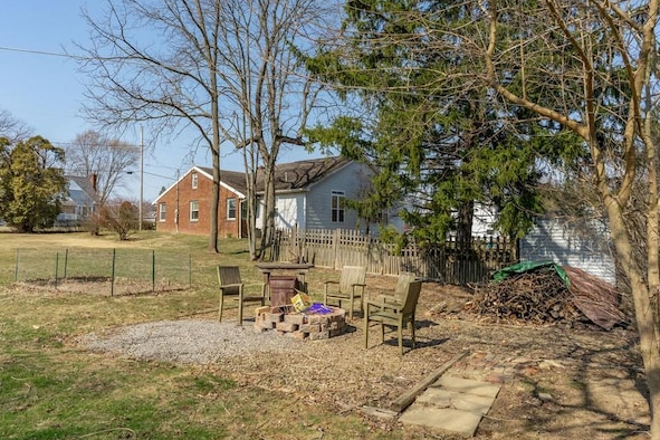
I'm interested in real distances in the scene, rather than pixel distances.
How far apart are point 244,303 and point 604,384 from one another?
5995mm

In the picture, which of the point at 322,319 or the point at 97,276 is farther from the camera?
the point at 97,276

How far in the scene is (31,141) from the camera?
37.9 metres

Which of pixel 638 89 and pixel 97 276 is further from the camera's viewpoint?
pixel 97 276

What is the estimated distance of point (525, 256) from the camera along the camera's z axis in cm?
1437

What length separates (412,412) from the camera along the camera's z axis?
4489 millimetres

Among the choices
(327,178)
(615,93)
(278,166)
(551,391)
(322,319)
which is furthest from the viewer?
(278,166)

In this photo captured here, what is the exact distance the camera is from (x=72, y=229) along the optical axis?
135ft

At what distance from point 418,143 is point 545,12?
758 cm

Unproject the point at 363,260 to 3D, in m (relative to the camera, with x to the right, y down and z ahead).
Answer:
(1.19, 1.45, 17.09)

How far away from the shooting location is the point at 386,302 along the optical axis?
8.78 metres

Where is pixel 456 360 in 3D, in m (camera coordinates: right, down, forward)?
(1.68, 1.87, 6.42)

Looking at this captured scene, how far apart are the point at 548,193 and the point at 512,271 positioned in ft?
6.67

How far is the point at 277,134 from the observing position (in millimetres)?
20588

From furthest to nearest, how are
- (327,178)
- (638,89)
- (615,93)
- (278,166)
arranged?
(278,166) → (327,178) → (615,93) → (638,89)

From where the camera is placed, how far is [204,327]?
830 cm

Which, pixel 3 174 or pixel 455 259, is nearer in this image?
pixel 455 259

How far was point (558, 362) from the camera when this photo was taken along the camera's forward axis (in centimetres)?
643

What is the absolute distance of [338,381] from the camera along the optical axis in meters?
5.42

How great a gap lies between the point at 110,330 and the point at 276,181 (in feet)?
71.0

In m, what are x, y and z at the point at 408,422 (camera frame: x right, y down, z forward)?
(0.69, 1.79, 4.25)

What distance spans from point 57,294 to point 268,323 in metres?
5.96

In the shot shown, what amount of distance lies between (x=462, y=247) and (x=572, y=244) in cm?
313
